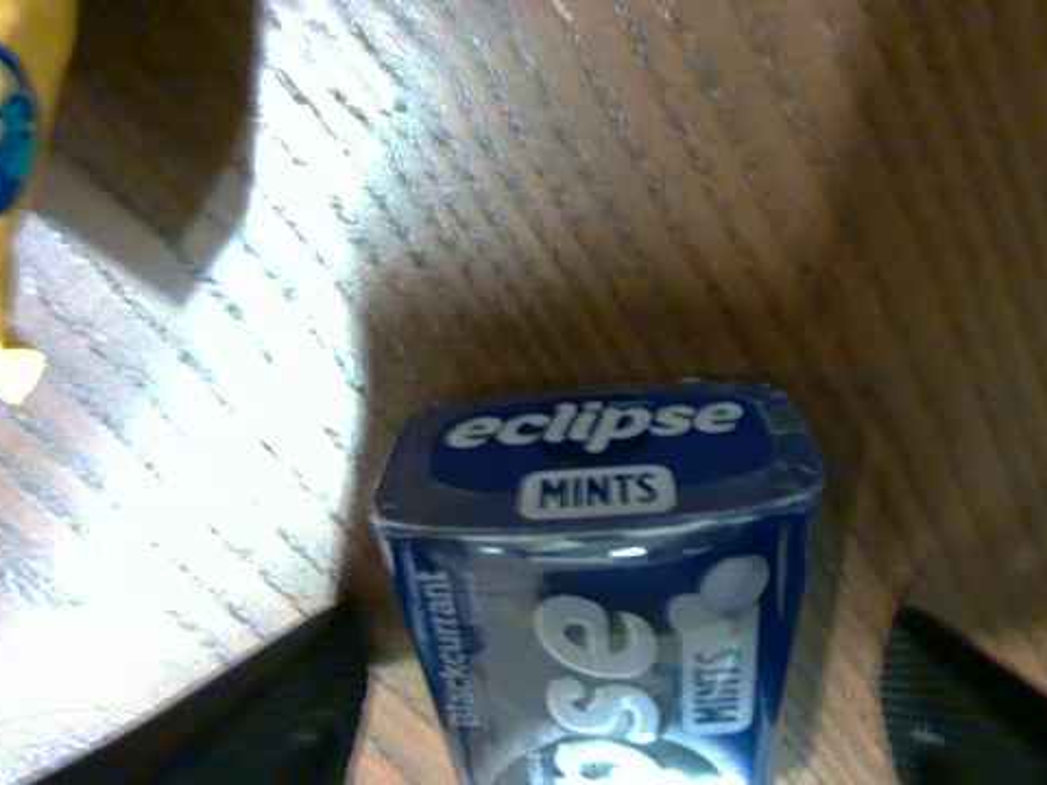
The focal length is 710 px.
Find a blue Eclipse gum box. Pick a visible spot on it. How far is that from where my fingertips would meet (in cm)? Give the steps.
Where the fingertips would meet: pixel (611, 644), depth ≈ 9.5 cm
Blue Eclipse gum box: pixel (596, 511), depth ≈ 5.9 cm
Forward = object depth - fingertip depth = 5.9 - 9.5 = -3.6 cm
Right of the fingertips ≈ -0.1 cm
Down from the fingertips ≈ -2.4 cm
Distance = √(forward² + right² + down²) = √((-3.6)² + (-0.1)² + (-2.4)²) = 4.3 cm
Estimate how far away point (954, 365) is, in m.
0.076
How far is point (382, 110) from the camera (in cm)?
6.3
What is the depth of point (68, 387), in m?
0.076
